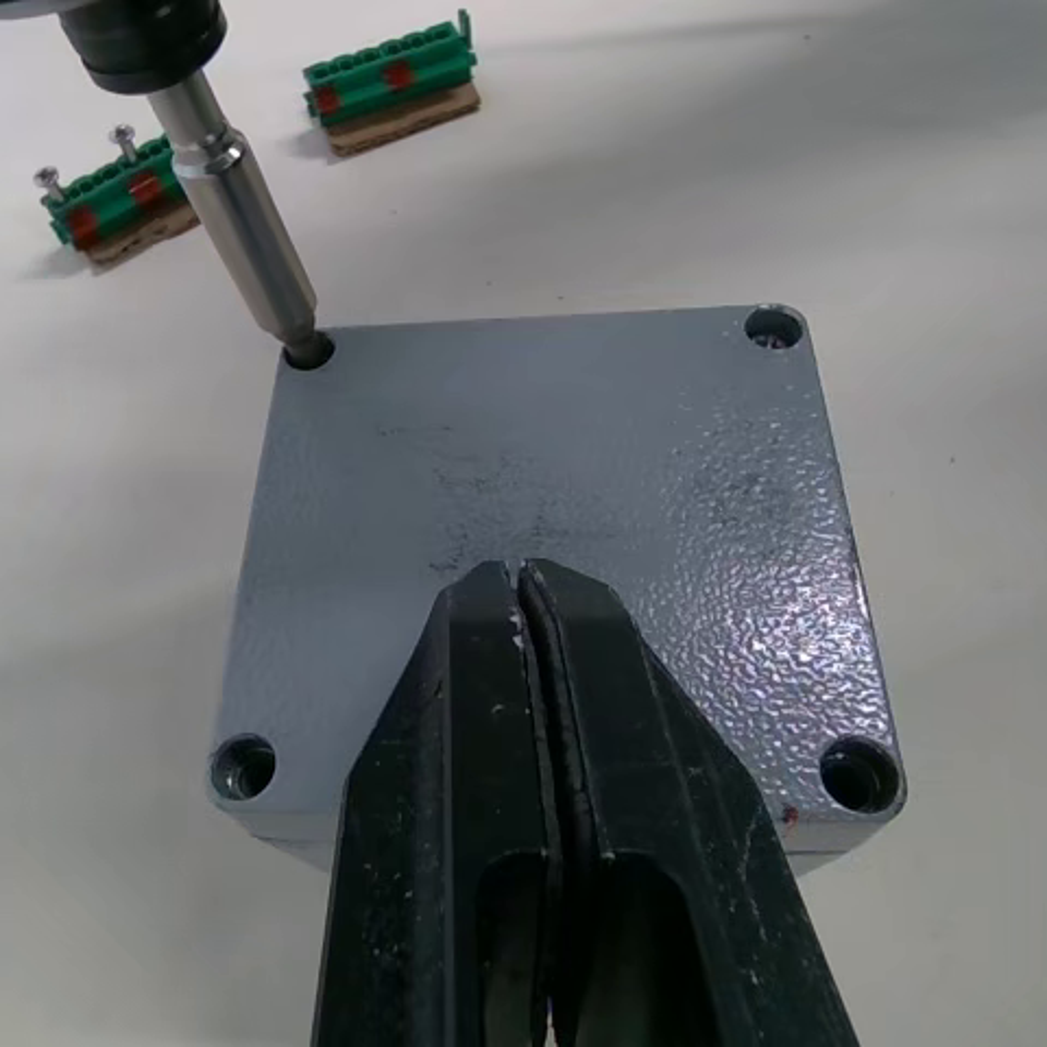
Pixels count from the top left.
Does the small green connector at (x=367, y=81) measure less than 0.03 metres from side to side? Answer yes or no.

yes

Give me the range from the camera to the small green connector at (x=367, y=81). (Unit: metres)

0.216 metres

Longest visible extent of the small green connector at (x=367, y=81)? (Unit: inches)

1.7 inches

